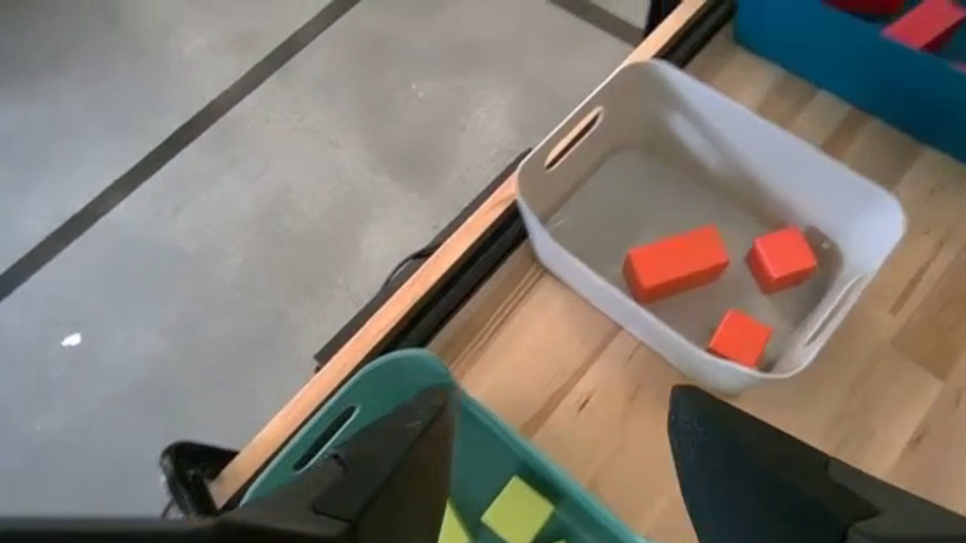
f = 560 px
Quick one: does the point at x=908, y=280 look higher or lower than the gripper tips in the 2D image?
Higher

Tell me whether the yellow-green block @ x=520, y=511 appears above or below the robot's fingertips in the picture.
Below

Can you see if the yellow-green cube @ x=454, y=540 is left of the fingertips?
Yes

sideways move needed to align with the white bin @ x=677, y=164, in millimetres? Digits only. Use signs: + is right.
103

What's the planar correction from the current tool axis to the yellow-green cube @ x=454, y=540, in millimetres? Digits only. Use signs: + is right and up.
(-47, -163)

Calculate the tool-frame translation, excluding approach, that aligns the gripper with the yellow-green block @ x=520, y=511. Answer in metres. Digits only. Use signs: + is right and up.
(-0.011, -0.150)

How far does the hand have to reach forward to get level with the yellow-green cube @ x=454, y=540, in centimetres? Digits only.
14.6

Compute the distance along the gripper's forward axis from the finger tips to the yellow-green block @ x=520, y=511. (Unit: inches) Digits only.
6.1

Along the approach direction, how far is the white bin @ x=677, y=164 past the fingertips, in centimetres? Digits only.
32.5

